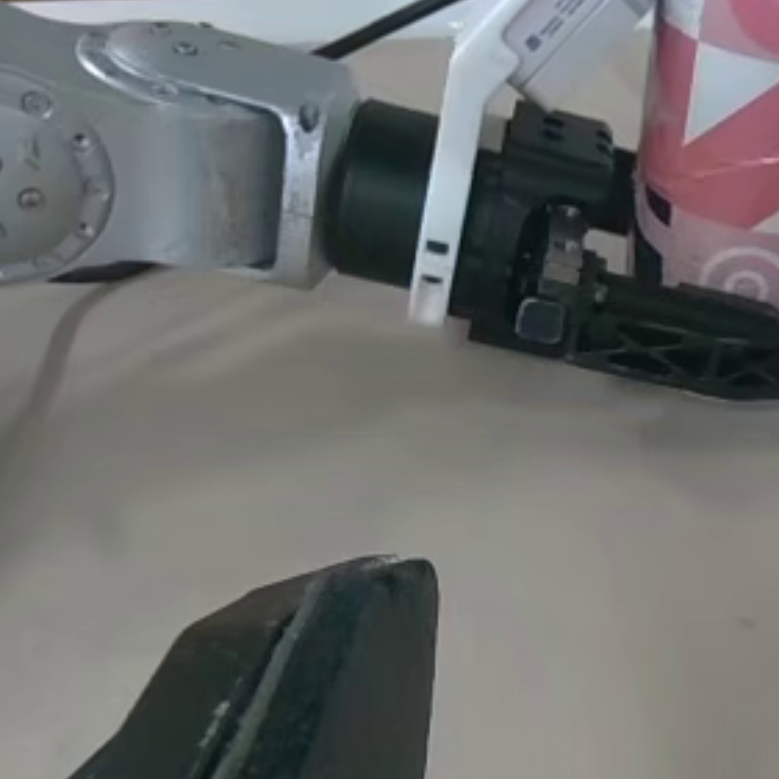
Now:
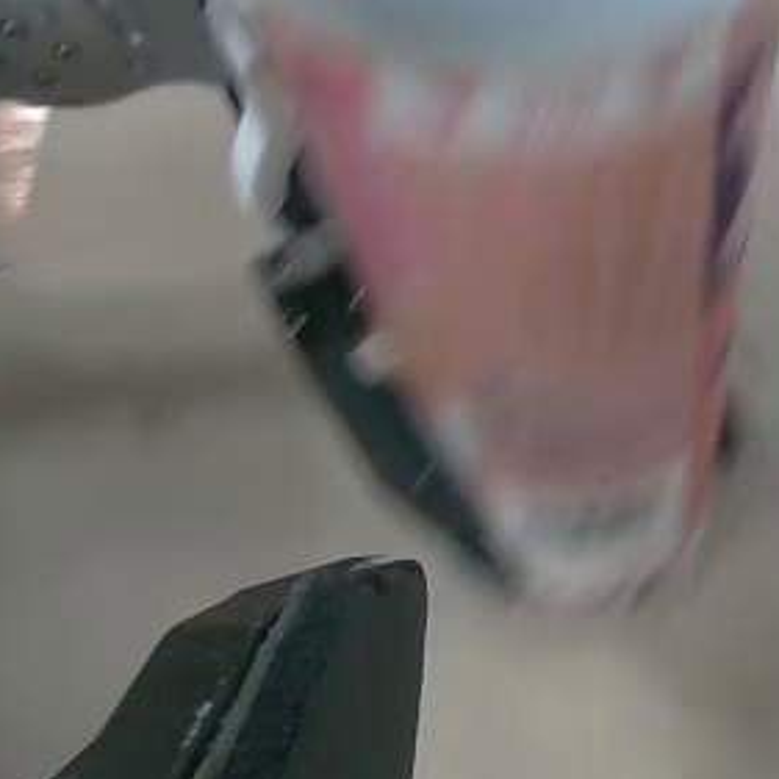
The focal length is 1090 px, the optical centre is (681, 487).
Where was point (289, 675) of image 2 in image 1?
on the gripper
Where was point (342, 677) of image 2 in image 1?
on the gripper
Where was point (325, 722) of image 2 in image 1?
on the gripper
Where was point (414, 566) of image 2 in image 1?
on the gripper
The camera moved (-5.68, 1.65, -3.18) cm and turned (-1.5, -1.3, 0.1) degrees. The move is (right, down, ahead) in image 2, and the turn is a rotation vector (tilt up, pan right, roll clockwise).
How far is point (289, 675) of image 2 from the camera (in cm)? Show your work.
Match in image 1: it moves with the camera, so can't triangulate
Depth ~ 7.0 cm
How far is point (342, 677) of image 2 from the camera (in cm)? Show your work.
Match in image 1: it moves with the camera, so can't triangulate
Depth ~ 7.5 cm
